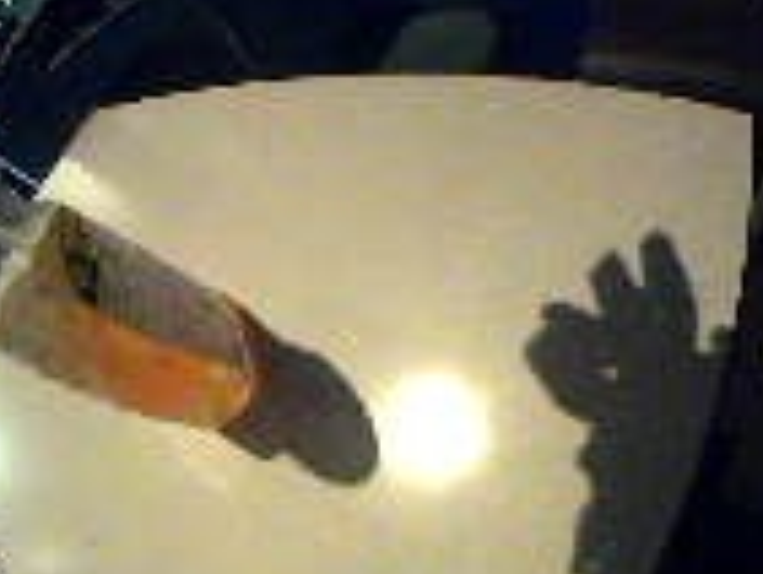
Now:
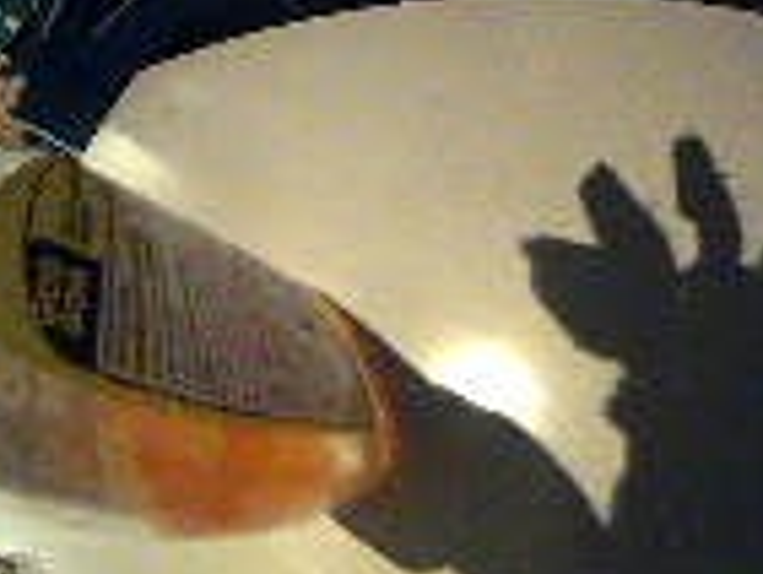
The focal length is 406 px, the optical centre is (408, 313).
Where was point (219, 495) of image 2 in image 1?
[153, 372]
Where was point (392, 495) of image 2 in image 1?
[262, 408]
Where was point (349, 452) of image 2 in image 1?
[231, 371]
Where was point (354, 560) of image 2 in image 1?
[240, 453]
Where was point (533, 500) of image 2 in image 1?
[337, 400]
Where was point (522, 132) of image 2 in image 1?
[356, 181]
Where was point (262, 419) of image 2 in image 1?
[178, 338]
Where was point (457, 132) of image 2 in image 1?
[319, 182]
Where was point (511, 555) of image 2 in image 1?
[325, 434]
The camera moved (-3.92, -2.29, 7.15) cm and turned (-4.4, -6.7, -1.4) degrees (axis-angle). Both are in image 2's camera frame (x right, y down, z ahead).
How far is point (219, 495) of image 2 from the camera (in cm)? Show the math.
In image 1: (153, 372)
Lens distortion: too large to triangulate
Depth by eye ≈ 6.2 cm
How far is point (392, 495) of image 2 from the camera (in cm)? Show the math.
In image 1: (262, 408)
Lens distortion: too large to triangulate
Depth by eye ≈ 10.5 cm
